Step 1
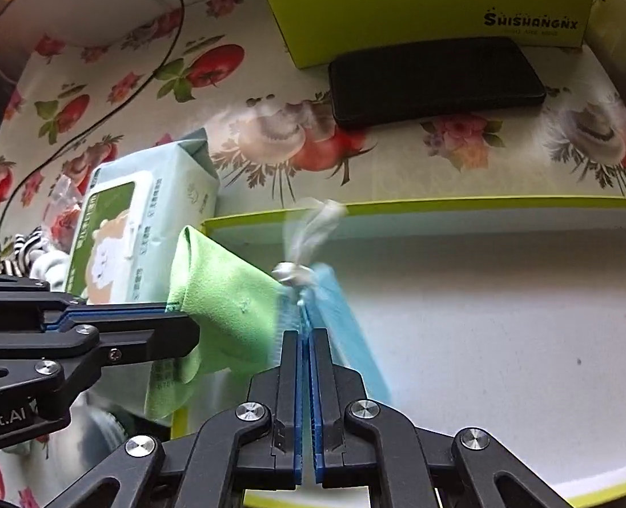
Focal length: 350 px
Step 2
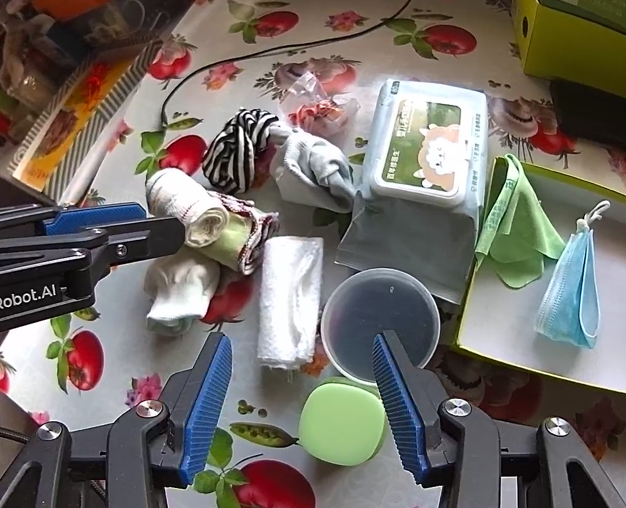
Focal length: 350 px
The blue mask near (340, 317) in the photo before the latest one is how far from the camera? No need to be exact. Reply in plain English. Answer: Looks like 15 cm.
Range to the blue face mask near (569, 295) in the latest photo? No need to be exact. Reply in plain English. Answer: Estimated at 20 cm.
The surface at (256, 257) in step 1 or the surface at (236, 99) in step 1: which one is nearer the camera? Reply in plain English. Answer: The surface at (256, 257) in step 1 is the nearer one.
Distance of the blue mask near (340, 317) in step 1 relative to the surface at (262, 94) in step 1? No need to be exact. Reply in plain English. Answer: Looks like 22 cm.
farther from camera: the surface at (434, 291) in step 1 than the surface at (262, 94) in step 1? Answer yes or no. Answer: no
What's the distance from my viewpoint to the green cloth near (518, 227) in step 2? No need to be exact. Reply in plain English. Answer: It's 22 cm away.
